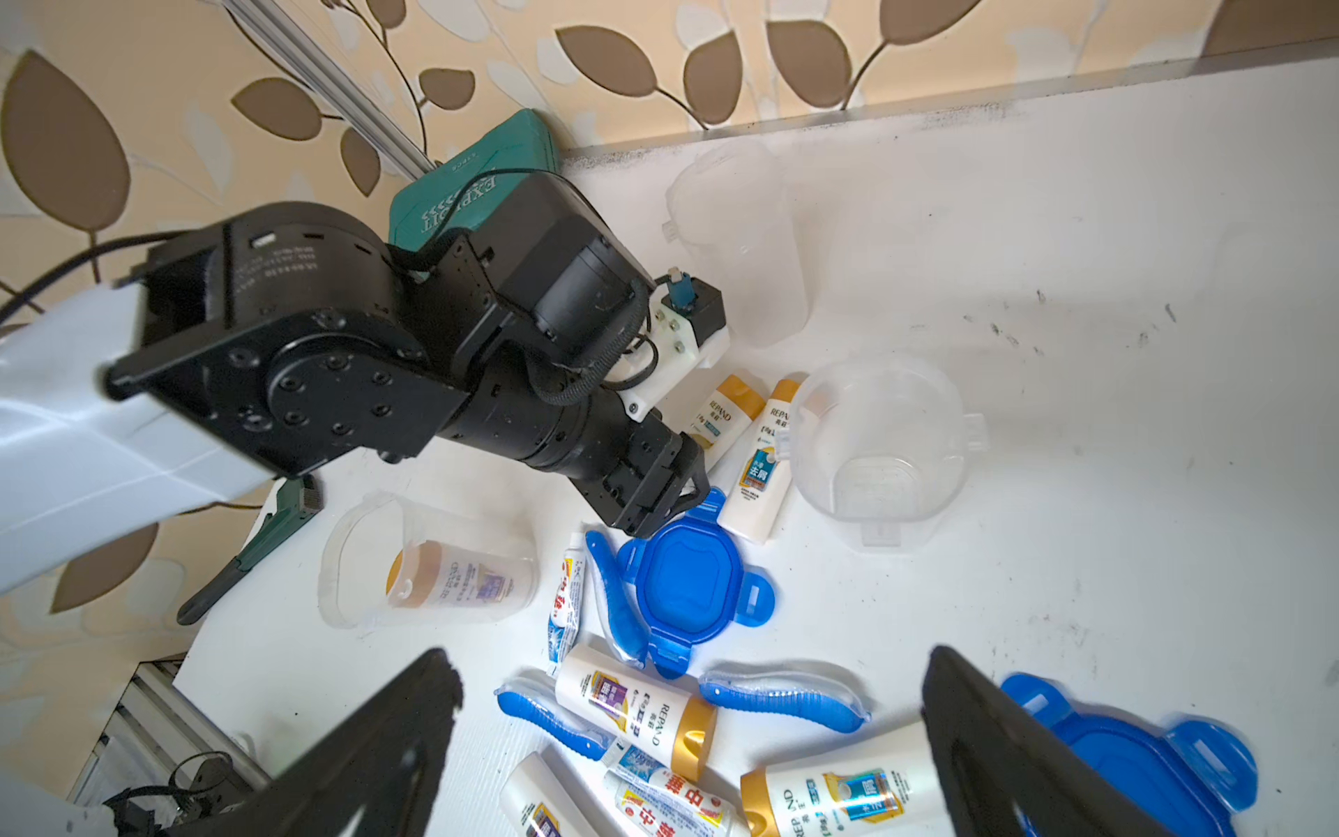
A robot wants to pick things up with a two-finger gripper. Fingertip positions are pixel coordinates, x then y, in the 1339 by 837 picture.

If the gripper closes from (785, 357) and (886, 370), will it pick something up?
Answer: No

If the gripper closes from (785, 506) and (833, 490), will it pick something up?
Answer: Yes

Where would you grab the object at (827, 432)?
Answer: [[786, 445], [978, 442]]

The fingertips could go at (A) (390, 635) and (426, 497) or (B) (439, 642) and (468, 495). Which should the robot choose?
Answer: A

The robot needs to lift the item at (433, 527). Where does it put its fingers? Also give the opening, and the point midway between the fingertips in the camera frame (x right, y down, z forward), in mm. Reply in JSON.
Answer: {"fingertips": [[393, 637], [432, 499]], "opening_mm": 90, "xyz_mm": [-195, 105, 340]}

